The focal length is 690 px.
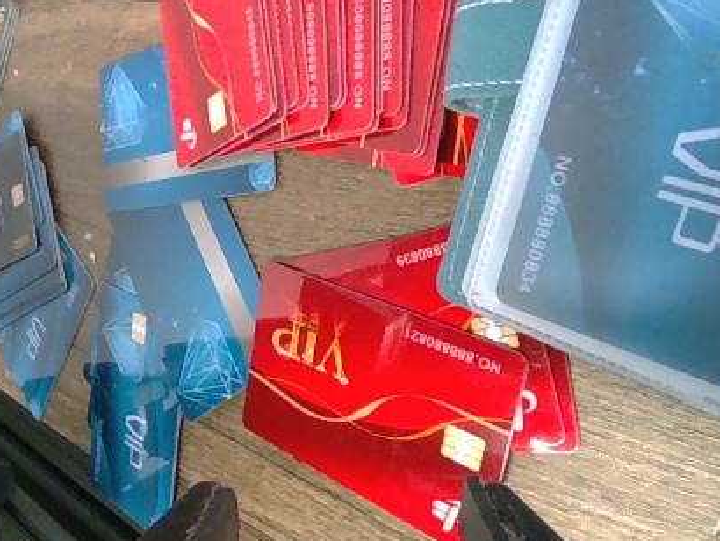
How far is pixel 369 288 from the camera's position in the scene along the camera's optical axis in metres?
0.181

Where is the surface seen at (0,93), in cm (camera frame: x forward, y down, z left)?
(31.1, -8.2, 16.7)

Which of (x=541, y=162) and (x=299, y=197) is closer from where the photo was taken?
(x=541, y=162)

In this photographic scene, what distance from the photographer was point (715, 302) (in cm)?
11.8

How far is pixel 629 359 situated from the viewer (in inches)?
5.01

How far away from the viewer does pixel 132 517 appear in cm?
25.6

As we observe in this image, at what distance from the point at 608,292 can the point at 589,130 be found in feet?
0.098

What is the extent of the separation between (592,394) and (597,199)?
4.5cm

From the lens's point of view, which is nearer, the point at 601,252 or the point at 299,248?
the point at 601,252

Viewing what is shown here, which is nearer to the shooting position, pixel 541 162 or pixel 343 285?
pixel 541 162

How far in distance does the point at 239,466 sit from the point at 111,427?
0.233 feet

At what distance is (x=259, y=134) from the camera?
19.1cm

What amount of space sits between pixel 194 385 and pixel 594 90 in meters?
0.158

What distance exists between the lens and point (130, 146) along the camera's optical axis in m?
0.243

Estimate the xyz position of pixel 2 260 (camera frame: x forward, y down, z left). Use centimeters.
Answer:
(30.7, -0.4, 16.4)

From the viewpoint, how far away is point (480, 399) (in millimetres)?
161

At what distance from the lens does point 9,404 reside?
1.074 ft

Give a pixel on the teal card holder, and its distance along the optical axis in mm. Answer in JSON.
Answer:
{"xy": [692, 136], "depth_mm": 117}
